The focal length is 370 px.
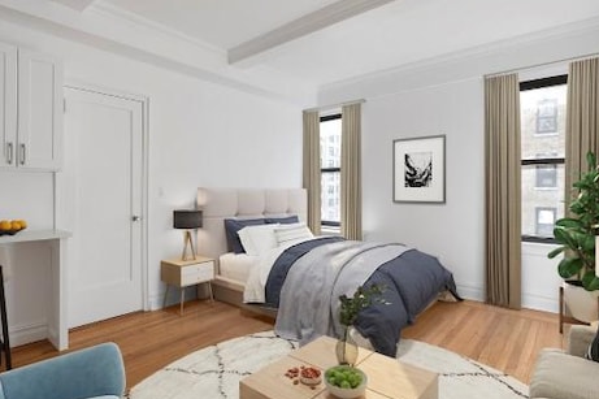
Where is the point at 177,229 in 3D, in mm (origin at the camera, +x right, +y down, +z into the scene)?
(-1382, 337, 4139)

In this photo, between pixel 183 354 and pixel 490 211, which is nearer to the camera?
pixel 183 354

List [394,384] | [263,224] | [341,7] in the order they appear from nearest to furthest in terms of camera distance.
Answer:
1. [394,384]
2. [341,7]
3. [263,224]

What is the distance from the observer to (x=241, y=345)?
3084mm

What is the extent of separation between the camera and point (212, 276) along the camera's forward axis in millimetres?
4141

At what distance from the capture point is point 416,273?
11.6 ft

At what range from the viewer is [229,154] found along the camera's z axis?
15.9ft

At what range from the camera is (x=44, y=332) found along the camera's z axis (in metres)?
3.15

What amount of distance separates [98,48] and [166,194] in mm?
1587

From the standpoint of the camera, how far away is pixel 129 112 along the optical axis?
12.4ft

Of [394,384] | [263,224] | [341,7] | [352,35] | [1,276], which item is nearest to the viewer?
[394,384]

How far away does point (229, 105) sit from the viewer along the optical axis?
4855 millimetres

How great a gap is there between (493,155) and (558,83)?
928mm

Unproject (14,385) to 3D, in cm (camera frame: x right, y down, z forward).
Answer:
(-122, 79, 152)

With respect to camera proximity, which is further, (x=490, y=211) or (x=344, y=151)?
(x=344, y=151)

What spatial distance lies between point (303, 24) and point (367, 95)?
6.75 feet

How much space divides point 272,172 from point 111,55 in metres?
2.56

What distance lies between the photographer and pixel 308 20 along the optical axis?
3501 mm

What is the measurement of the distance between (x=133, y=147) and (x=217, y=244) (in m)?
1.45

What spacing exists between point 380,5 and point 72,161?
301cm

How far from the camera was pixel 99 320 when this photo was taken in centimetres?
357

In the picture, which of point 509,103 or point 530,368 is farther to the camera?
point 509,103

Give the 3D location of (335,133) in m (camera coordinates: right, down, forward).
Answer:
(0.56, -1.04, 5.95)
